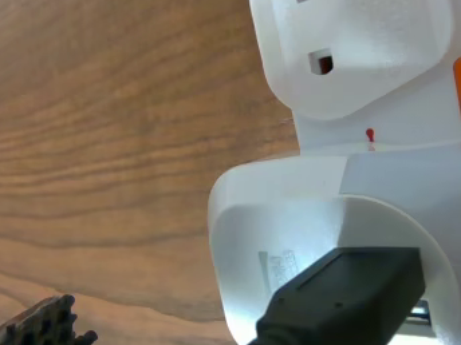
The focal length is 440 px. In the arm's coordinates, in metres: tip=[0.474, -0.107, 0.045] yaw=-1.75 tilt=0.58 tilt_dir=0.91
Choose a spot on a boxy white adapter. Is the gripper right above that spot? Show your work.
Boxy white adapter: at (410, 12)
Where the gripper would land: (273, 321)
Offset right in the image ≈ 0.019 m
Offset up in the image ≈ 0.067 m
Image right, in the arm's axes = (cos(yaw), sin(yaw)) = (cos(-1.75), sin(-1.75)) = (-0.178, -0.984)
Image up, in the arm's axes = (-sin(yaw), cos(yaw)) = (0.984, -0.178)
Move = offset right · image right + offset up · image up = 0.019 · (-0.178, -0.984) + 0.067 · (0.984, -0.178) = (0.063, -0.031) m
Target = tip + move = (0.474, -0.107) + (0.063, -0.031) = (0.537, -0.138) m
Length of the move = √(0.063² + (-0.031)²) = 0.070 m
Lined up (within 0.02 m)? 0.070 ≥ 0.02, so no
